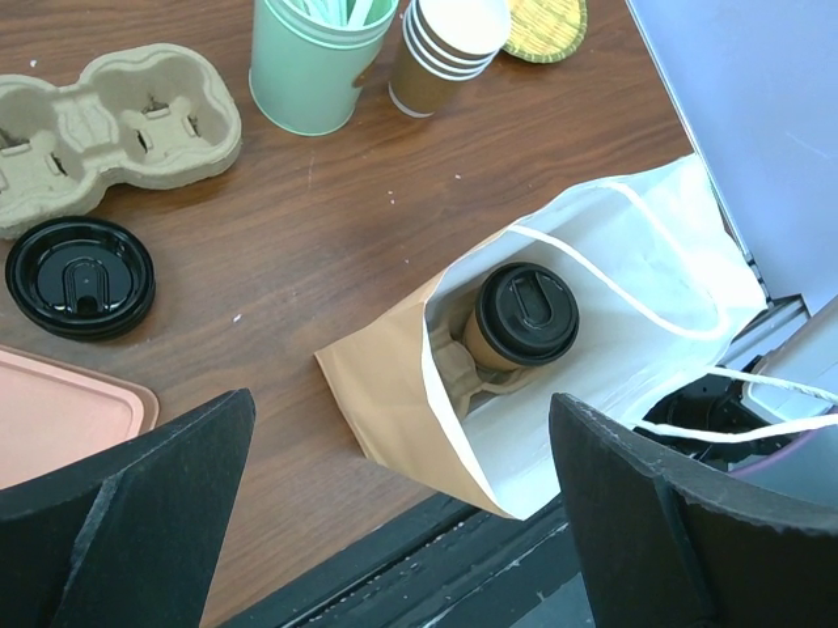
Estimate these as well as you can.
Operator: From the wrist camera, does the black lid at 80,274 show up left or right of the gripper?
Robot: Pretty sure it's left.
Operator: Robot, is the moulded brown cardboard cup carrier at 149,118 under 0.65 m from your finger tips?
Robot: yes
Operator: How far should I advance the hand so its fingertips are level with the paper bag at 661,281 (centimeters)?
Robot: 18 cm.
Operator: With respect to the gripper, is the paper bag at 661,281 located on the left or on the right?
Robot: Right, as far as I can tell.
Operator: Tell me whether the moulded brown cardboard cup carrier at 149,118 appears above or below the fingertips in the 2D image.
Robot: The moulded brown cardboard cup carrier at 149,118 appears above the fingertips in the 2D image.
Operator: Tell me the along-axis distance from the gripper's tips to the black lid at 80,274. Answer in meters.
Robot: Roughly 0.20 m ahead of the tips.
